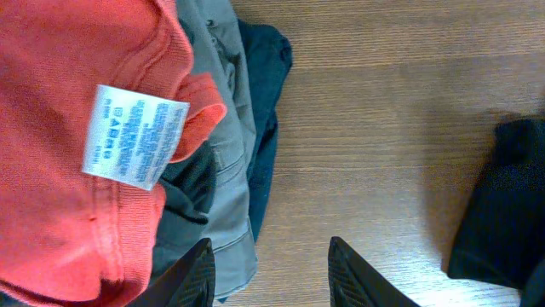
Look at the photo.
left or right from the gripper to the black garment at pixel (498,250) = right
the black garment at pixel (498,250) depth along approach from the fingertips = 0.131 m
